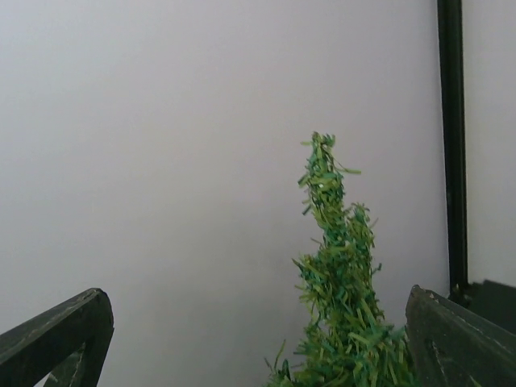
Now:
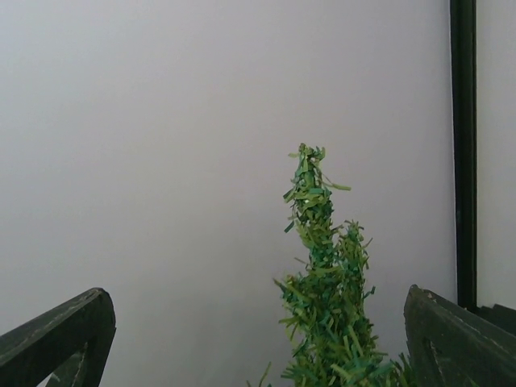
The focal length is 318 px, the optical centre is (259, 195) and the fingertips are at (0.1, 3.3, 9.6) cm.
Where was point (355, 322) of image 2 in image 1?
[366, 296]
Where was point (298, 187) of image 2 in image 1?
[313, 173]
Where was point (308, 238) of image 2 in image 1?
[323, 219]
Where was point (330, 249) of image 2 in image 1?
[343, 229]
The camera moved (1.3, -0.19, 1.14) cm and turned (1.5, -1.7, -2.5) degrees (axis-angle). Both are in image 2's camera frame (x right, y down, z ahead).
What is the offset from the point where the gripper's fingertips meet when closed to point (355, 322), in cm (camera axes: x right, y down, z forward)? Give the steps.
In image 1: (366, 296)
Lens distortion: small
Corrected for the turn = (366, 296) rotated by (-1.5, 1.7, 2.5) degrees = (373, 311)
Shift in x = 373 − 355 = 18 px
Pixels from centre = 373 − 259 = 114 px
Depth = (focal length × move right − pixels from centre × move ahead) / shift = (318 × 1.3 − 114 × 1.14) / 18 = (413.4 − 129.96) / 18 = 283.44 / 18 = 15.7 cm
Right of the camera = (x − centre x) × depth / focal length = (355 − 259) × 15.7 / 318 = 4.7 cm
Down from the camera = (y − centre y) × depth / focal length = (322 − 195) × 15.7 / 318 = 6.3 cm
From the fingertips = (right, down, depth) − fingertips = (4.7, 6.3, 15.7) − (0.1, 3.3, 9.6) = (4.6, 3.0, 6.1) cm
Between the fingers? no
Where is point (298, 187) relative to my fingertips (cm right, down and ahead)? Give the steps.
In image 1: (313, 173)
Lens distortion: small
Corrected for the turn = (313, 173) rotated by (-1.5, 1.7, 2.5) degrees = (323, 184)
Shift in x = 323 − 298 = 25 px
Pixels from centre = 323 − 259 = 64 px
Depth = (focal length × move right − pixels from centre × move ahead) / shift = (318 × 1.3 − 64 × 1.14) / 25 = (413.4 − 72.96) / 25 = 340.44 / 25 = 13.6 cm
Right of the camera = (x − centre x) × depth / focal length = (298 − 259) × 13.6 / 318 = 1.7 cm
Down from the camera = (y − centre y) × depth / focal length = (187 − 195) × 13.6 / 318 = -0.3 cm
From the fingertips = (right, down, depth) − fingertips = (1.7, -0.3, 13.6) − (0.1, 3.3, 9.6) = (1.6, -3.6, 4.0) cm
Between the fingers? no
